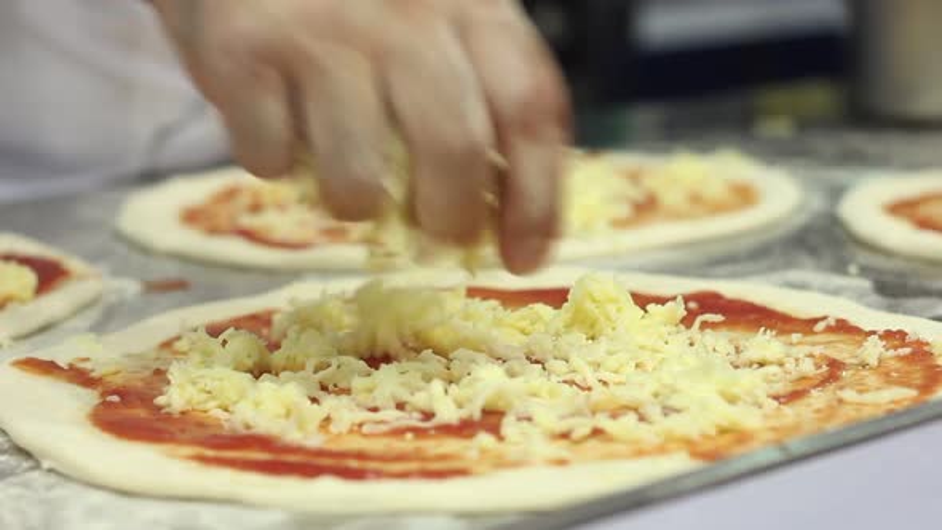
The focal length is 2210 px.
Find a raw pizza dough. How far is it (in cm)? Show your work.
Pixel: (232, 249)
Edge pixels: (122, 230), (792, 211)
Size in the image = √((792 − 122)² + (230 − 211)²) = 670 px
True size ≈ 29.0 cm
Depth = focal length × true size / size in the image = 2210 × 29.0 / 670 = 95.7 cm
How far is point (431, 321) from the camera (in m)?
0.75
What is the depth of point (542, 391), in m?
0.70
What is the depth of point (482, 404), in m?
0.69
